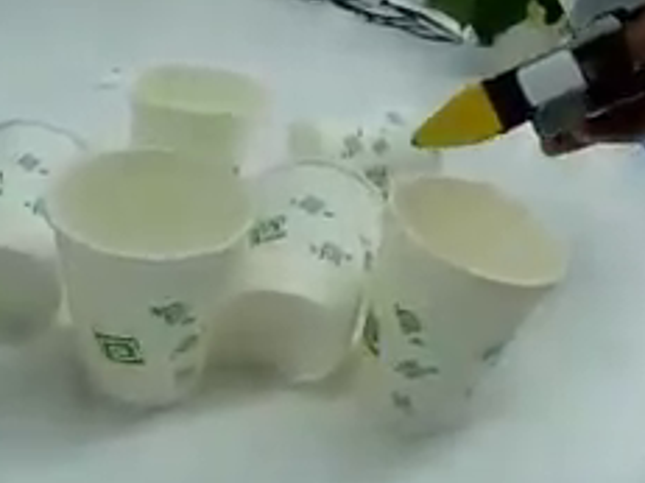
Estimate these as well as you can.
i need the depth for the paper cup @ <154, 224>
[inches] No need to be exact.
9 in from the camera.
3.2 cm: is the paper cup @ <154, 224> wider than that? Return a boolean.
true
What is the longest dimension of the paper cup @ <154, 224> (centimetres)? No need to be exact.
Maybe 10 cm.
